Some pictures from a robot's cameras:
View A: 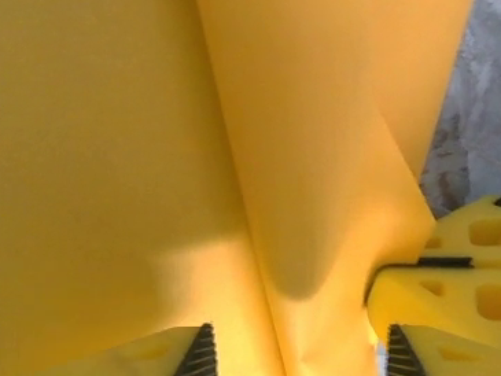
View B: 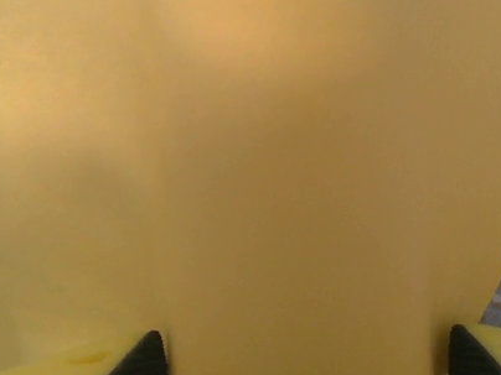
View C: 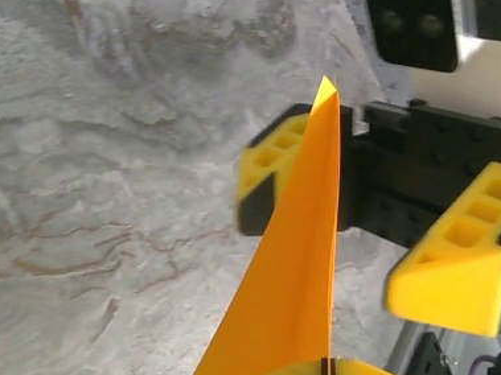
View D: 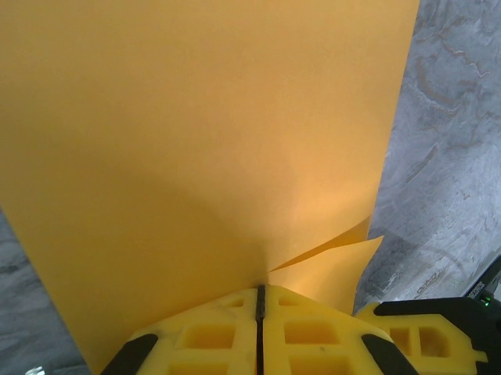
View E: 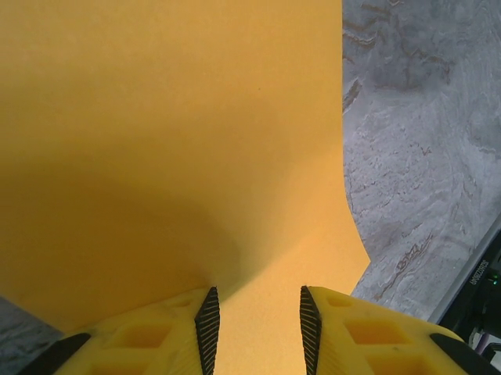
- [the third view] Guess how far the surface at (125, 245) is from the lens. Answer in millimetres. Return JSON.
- {"answer_mm": 279}
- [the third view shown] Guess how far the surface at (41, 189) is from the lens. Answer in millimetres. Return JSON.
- {"answer_mm": 253}
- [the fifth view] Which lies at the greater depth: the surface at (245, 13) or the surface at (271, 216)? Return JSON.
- {"answer": "surface at (271, 216)"}
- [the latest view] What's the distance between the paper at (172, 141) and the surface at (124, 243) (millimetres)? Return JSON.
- {"answer_mm": 27}
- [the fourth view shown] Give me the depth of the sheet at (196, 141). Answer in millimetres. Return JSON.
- {"answer_mm": 61}
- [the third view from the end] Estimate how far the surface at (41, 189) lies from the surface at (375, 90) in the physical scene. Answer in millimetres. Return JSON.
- {"answer_mm": 444}
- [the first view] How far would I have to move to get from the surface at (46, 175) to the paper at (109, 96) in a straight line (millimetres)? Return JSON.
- {"answer_mm": 14}
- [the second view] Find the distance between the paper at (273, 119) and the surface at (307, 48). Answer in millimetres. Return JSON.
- {"answer_mm": 14}
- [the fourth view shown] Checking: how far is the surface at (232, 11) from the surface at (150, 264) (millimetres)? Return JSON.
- {"answer_mm": 53}
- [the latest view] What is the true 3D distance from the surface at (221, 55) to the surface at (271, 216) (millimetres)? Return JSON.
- {"answer_mm": 53}
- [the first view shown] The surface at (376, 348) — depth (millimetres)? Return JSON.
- {"answer_mm": 138}
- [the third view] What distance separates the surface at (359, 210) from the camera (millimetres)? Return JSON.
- {"answer_mm": 253}
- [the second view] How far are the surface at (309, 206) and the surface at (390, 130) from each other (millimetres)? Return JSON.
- {"answer_mm": 21}
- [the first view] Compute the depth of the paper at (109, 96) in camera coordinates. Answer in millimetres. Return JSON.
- {"answer_mm": 79}
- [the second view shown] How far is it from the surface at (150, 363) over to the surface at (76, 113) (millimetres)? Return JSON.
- {"answer_mm": 52}
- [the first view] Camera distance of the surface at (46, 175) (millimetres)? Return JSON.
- {"answer_mm": 79}
